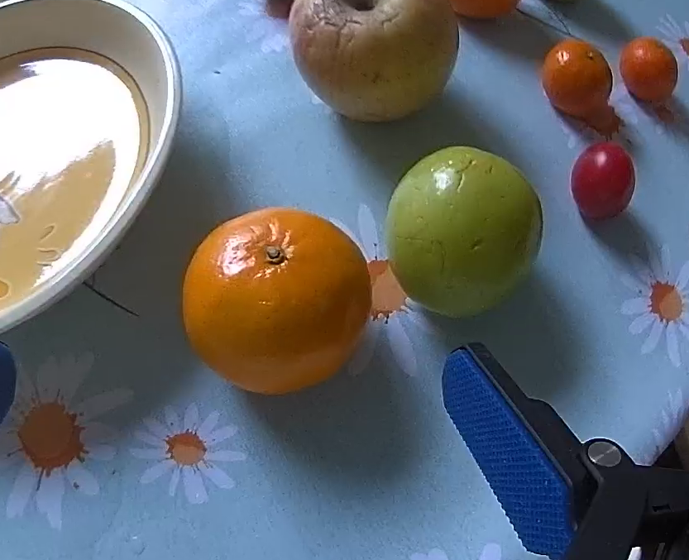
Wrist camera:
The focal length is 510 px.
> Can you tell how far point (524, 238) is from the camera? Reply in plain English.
154mm, roughly.
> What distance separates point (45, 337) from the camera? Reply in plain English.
Roughly 172mm.
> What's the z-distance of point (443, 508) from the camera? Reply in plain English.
I'd estimate 159mm.
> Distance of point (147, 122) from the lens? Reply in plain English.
I'd say 203mm.
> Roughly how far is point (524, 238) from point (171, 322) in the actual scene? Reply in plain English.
Around 126mm.
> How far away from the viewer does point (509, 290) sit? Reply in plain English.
Somewhere near 163mm.
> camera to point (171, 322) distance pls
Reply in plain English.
Roughly 180mm from the viewpoint.
